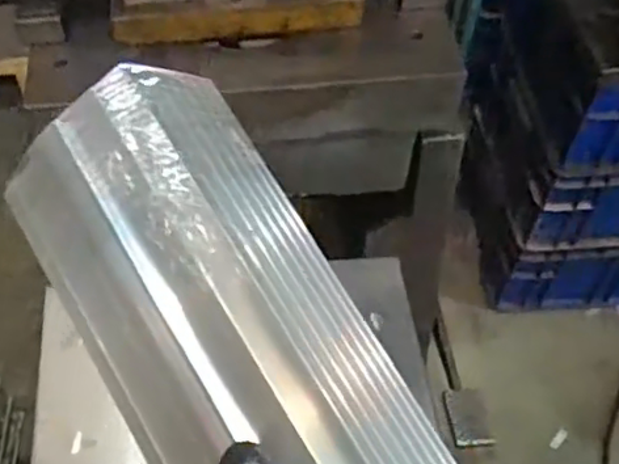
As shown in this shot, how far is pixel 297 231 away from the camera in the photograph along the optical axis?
1.046 ft

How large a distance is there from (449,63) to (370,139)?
3.56 inches

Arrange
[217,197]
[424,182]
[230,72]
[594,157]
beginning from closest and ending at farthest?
[217,197], [230,72], [424,182], [594,157]

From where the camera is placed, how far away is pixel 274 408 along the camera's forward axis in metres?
0.272

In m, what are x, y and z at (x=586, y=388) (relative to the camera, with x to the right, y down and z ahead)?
(0.425, 0.244, 1.219)

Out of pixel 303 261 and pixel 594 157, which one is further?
pixel 594 157

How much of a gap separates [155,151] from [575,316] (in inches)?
44.43

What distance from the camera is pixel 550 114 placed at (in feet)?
3.387

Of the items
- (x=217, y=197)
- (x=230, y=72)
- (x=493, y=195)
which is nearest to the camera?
(x=217, y=197)

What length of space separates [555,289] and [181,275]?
41.68 inches

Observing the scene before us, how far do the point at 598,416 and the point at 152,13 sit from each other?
3.028 feet

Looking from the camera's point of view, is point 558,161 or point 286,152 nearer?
point 286,152

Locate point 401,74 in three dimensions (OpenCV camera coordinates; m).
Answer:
(0.071, -0.124, 0.631)

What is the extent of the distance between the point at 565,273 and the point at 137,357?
3.350 feet

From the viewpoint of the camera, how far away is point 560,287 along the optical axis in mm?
1240

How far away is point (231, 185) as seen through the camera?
30.6 cm

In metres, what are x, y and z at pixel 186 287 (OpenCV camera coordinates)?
(-0.045, 0.020, 0.277)

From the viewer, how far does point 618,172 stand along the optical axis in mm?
1045

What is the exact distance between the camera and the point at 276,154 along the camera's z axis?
2.203ft

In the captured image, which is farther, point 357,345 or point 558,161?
point 558,161

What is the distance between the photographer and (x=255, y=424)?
274 mm

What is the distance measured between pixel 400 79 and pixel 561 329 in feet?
2.583

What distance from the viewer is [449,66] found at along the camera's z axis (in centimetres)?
63.7
